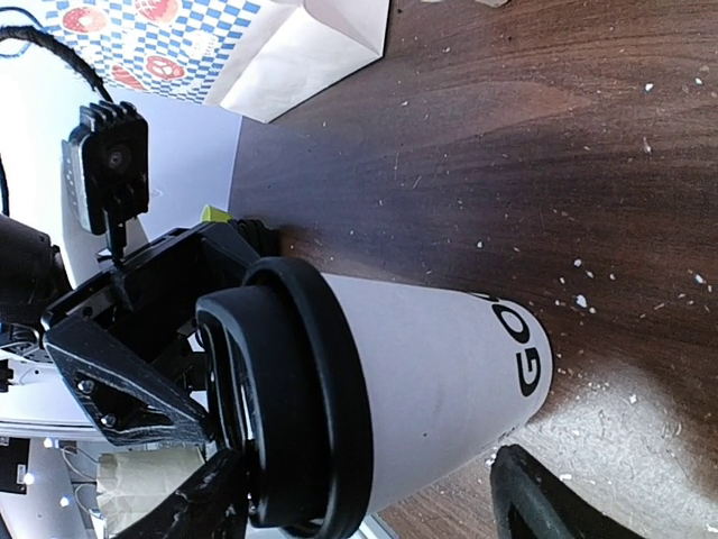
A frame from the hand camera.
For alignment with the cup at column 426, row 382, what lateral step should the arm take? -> right: 13 millimeters
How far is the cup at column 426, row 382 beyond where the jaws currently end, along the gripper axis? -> 7 millimeters
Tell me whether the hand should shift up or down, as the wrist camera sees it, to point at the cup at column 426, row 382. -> up
